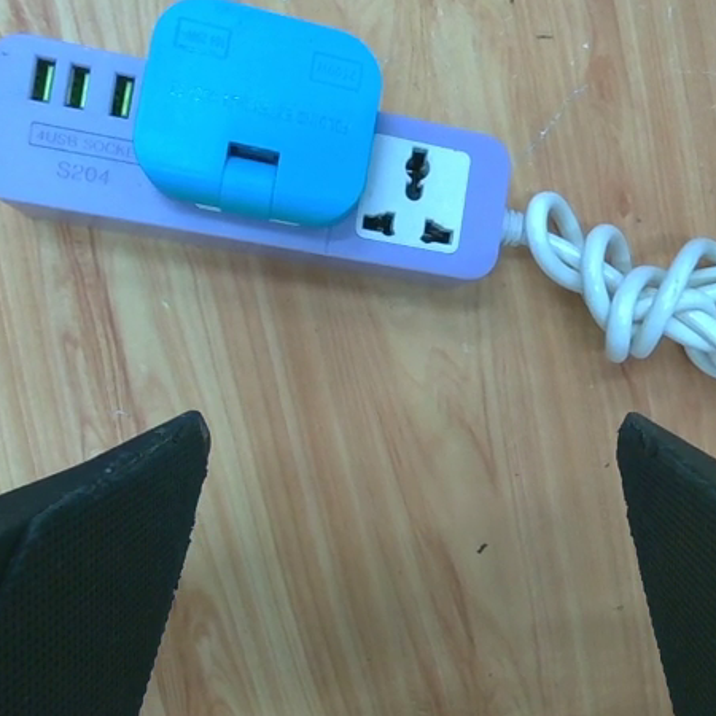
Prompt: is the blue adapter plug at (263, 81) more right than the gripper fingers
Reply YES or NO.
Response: NO

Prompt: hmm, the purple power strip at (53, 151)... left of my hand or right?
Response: left

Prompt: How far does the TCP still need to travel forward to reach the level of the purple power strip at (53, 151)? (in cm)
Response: 8.6 cm

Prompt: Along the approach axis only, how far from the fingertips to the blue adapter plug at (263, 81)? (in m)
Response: 0.099 m

